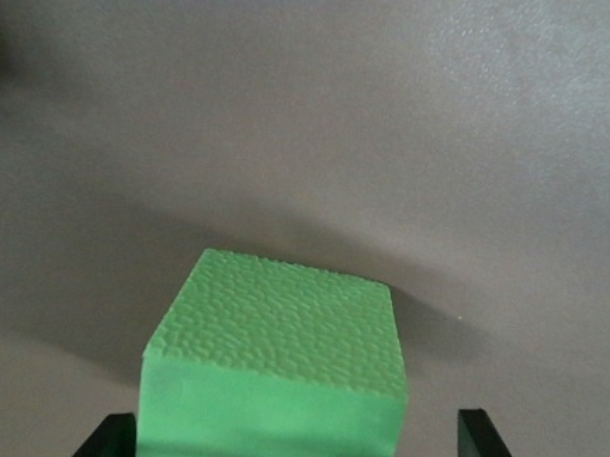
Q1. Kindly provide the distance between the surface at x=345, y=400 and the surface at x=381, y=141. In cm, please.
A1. The Euclidean distance from the surface at x=345, y=400 to the surface at x=381, y=141 measures 7.6 cm.

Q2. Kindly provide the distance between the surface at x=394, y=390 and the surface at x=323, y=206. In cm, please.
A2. The Euclidean distance from the surface at x=394, y=390 to the surface at x=323, y=206 measures 6.5 cm.

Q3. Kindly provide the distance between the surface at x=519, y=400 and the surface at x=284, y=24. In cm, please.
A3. The Euclidean distance from the surface at x=519, y=400 to the surface at x=284, y=24 measures 15.0 cm.

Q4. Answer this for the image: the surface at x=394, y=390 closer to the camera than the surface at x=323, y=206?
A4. yes

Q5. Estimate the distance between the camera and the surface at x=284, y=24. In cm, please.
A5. The surface at x=284, y=24 is at a depth of 15.1 cm.

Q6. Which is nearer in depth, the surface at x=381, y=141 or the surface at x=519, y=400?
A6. Of the two, the surface at x=381, y=141 and the surface at x=519, y=400, the one nearest the camera is the surface at x=381, y=141.

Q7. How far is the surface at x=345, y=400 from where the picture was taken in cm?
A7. The surface at x=345, y=400 has a depth from the camera of 12.3 cm.

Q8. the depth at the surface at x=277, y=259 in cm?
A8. From the viewpoint of this photo, the surface at x=277, y=259 is 17.8 cm away.

